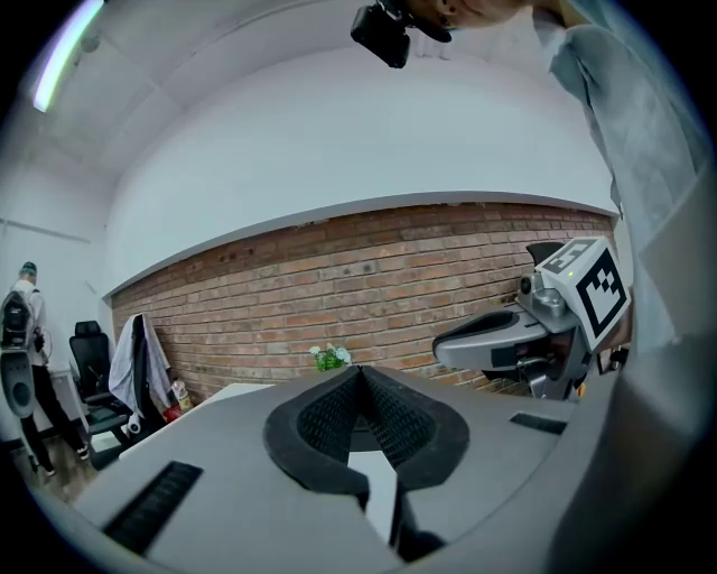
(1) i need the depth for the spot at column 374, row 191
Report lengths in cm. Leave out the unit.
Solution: 57.6
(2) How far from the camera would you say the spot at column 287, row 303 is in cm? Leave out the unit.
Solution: 71.6
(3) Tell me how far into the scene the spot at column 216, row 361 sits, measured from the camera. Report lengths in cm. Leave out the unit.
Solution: 72.0
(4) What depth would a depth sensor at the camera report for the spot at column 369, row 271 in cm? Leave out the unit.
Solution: 70.2
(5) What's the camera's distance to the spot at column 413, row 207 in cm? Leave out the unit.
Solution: 71.0
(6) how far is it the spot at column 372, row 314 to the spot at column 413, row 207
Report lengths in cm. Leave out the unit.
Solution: 51.2
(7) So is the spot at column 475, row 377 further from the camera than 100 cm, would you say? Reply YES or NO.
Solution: NO.
